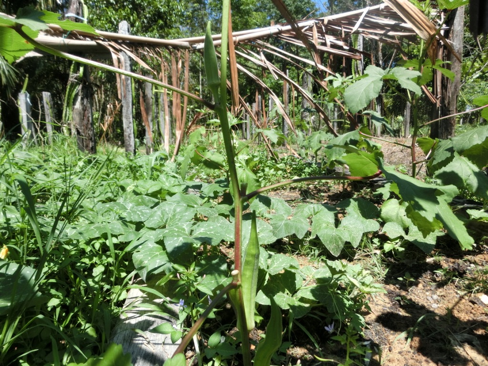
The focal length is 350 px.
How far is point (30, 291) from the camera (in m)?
0.75
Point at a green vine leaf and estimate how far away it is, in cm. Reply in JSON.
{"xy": [429, 206], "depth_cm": 50.6}
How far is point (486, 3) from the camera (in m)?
0.36
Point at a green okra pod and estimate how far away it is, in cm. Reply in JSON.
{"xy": [211, 65], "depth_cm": 51.5}
